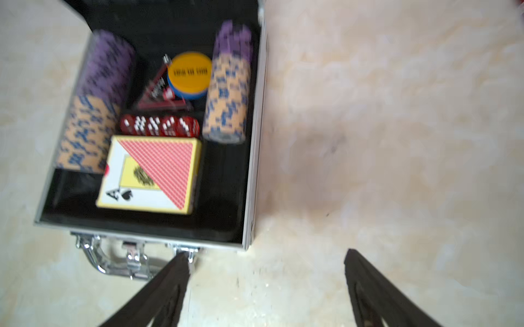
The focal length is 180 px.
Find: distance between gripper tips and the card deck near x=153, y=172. I'd put it at 5.3 in.
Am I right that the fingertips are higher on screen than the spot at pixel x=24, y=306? Yes.
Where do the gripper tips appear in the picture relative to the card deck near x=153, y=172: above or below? In the picture, the gripper tips are below the card deck near x=153, y=172.
